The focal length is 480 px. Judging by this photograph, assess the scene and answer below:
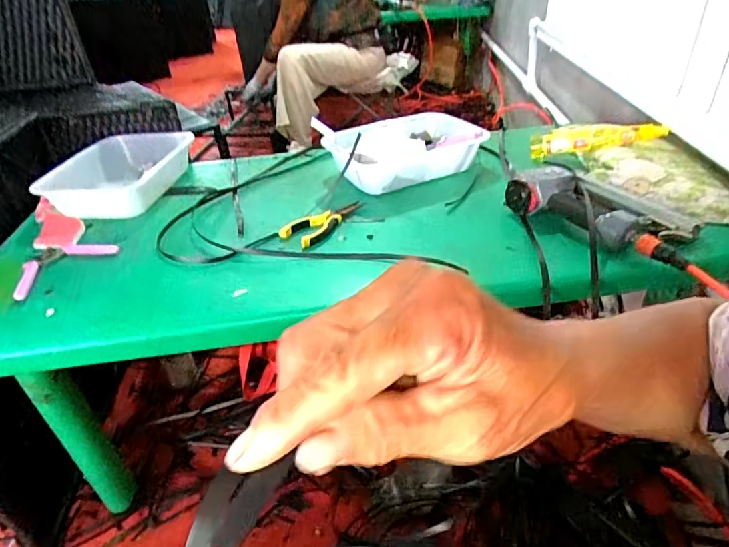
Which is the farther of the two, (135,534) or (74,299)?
(135,534)

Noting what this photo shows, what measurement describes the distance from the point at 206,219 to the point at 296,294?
280 mm

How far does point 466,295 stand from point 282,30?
2.17 meters

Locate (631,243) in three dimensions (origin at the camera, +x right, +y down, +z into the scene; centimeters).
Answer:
(35.8, -4.0, 64.2)

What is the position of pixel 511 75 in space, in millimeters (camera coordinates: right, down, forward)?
(547, -737, 1776)

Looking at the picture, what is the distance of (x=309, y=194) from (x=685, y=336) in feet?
2.35

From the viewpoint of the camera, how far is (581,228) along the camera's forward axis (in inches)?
28.60

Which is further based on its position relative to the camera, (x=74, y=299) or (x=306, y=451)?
(x=74, y=299)

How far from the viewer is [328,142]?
2.925 feet

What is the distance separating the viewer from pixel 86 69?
1156mm

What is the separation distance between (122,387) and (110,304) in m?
0.61

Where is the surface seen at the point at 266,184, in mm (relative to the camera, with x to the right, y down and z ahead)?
(-189, -172, 921)

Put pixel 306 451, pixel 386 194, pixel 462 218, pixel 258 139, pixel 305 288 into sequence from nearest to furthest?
pixel 306 451 → pixel 305 288 → pixel 462 218 → pixel 386 194 → pixel 258 139

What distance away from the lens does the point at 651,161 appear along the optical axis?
2.637 feet

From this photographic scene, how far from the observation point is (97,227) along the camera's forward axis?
86.3 centimetres

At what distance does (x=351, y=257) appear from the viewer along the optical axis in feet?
2.28

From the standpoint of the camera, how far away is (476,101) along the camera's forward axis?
94.49 inches

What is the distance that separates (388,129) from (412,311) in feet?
2.50

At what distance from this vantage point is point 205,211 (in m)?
0.85

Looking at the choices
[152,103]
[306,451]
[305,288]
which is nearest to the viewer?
[306,451]

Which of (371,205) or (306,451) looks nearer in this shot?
(306,451)

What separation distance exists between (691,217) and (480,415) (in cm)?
71.5

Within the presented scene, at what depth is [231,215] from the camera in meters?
0.84
